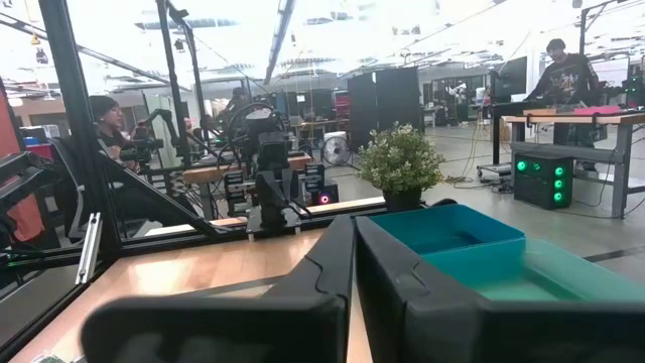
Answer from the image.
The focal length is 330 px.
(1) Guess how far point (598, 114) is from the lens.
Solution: The depth is 2.684 m.
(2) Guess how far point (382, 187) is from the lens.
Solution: The depth is 0.683 m.
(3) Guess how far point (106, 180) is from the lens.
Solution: The depth is 0.689 m.
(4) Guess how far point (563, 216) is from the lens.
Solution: The depth is 2.852 m.
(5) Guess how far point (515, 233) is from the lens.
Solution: The depth is 0.484 m.
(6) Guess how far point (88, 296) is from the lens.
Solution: The depth is 0.557 m.
